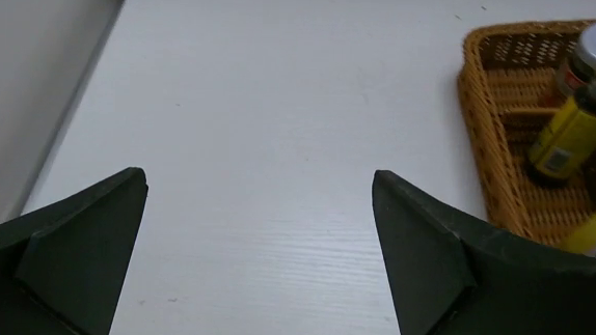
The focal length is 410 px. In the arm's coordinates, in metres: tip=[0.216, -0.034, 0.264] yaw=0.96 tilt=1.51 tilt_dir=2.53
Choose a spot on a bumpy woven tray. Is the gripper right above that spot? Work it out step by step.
Bumpy woven tray: pixel (511, 60)
Where the gripper would land: (286, 321)
Gap right in the image: about 0.270 m
Gap up in the image: about 0.275 m
Image right, in the arm's axes = (cos(yaw), sin(yaw)) = (cos(0.96), sin(0.96)) = (0.574, 0.819)
Image up, in the arm's axes = (-sin(yaw), cos(yaw)) = (-0.819, 0.574)
Move = gap right * image right + gap up * image up = 0.270 * (0.574, 0.819) + 0.275 * (-0.819, 0.574) = (-0.070, 0.379) m
Goal = tip + move = (0.216, -0.034) + (-0.070, 0.379) = (0.146, 0.345) m
Distance to move = sqrt((-0.070)^2 + 0.379^2) = 0.385 m
Lined up (within 0.02 m)? 0.385 >= 0.02, so no
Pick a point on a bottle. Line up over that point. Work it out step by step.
Bottle: pixel (577, 128)
Where the gripper would land: (286, 321)
Gap right in the image: about 0.249 m
Gap up in the image: about 0.127 m
Image right, in the arm's axes = (cos(yaw), sin(yaw)) = (cos(0.96), sin(0.96)) = (0.574, 0.819)
Image up, in the arm's axes = (-sin(yaw), cos(yaw)) = (-0.819, 0.574)
Move = gap right * image right + gap up * image up = 0.249 * (0.574, 0.819) + 0.127 * (-0.819, 0.574) = (0.039, 0.277) m
Goal = tip + move = (0.216, -0.034) + (0.039, 0.277) = (0.255, 0.243) m
Distance to move = sqrt(0.039^2 + 0.277^2) = 0.280 m
Lined up before the move (within 0.02 m)? 0.280 >= 0.02, so no
